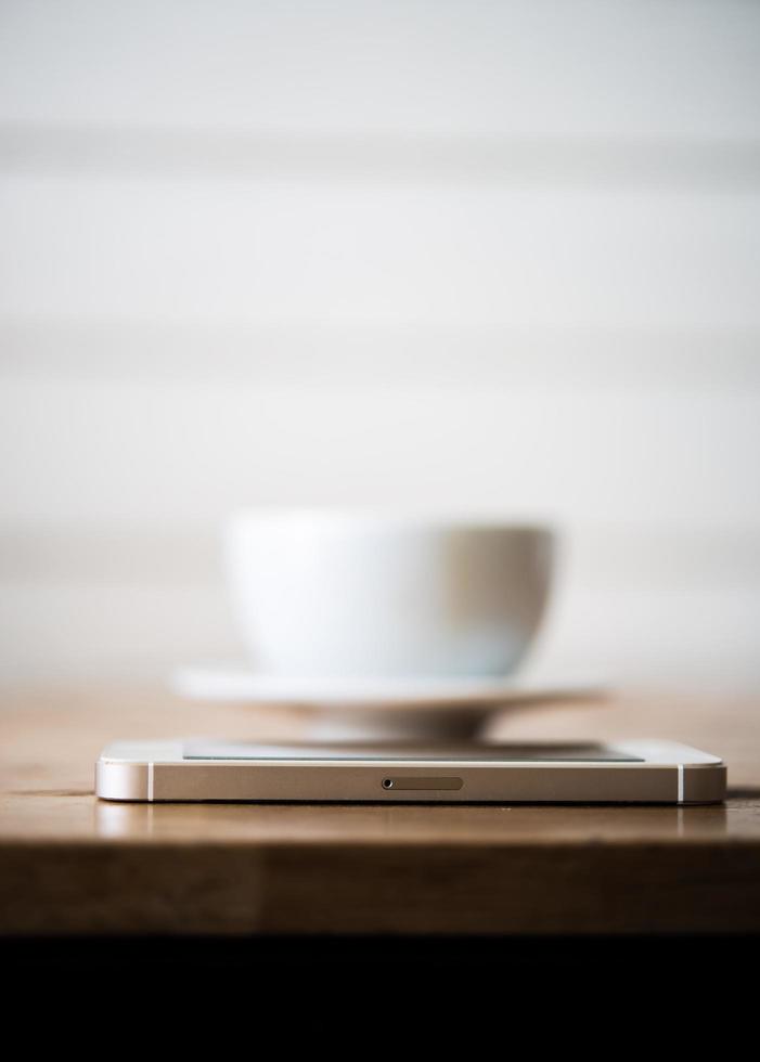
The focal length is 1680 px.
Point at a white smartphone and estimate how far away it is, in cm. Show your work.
Position in the image: (408, 774)
Edge pixels: (95, 769), (724, 774)
Span in the image = √((724 − 95)² + (774 − 769)²) = 629 px
Physical span ≈ 13.4 cm
Distance from the camera = focal length × physical span ÷ span in the image = 1680 × 13.4 ÷ 629 = 35.8 cm
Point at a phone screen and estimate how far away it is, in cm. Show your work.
Position in the image: (404, 752)
Edge pixels: (183, 749), (642, 762)
Span in the image = √((642 − 183)² + (762 − 749)²) = 459 px
Physical span ≈ 10.5 cm
Distance from the camera = focal length × physical span ÷ span in the image = 1680 × 10.5 ÷ 459 = 38.4 cm
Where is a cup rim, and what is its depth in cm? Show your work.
Position in the image: (388, 519)
Edge pixels: (229, 516), (554, 526)
Span in the image = √((554 − 229)² + (526 − 516)²) = 325 px
Physical span ≈ 9.2 cm
Distance from the camera = focal length × physical span ÷ span in the image = 1680 × 9.2 ÷ 325 = 47.6 cm
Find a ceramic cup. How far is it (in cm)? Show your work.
Position in the image: (384, 594)
Edge pixels: (231, 587), (546, 597)
Span in the image = √((546 − 231)² + (597 − 587)²) = 315 px
Physical span ≈ 8.8 cm
Distance from the camera = focal length × physical span ÷ span in the image = 1680 × 8.8 ÷ 315 = 46.9 cm
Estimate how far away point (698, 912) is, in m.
0.319
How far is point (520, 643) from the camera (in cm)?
47.5
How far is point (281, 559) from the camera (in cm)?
47.6
